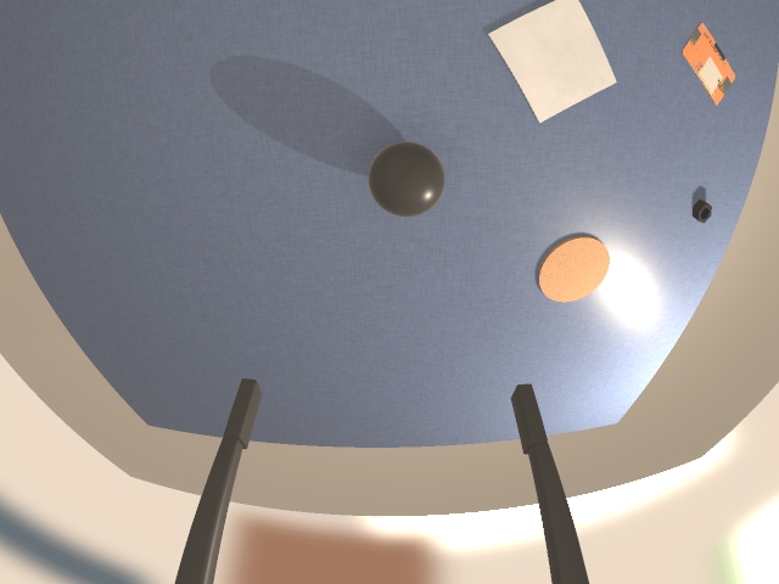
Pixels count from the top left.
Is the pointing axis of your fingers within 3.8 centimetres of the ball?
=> Yes
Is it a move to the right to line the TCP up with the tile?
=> Yes
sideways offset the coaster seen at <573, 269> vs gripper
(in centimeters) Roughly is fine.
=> right 22
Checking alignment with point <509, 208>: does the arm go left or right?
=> right
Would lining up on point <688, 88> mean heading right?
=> Yes
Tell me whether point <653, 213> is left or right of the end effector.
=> right
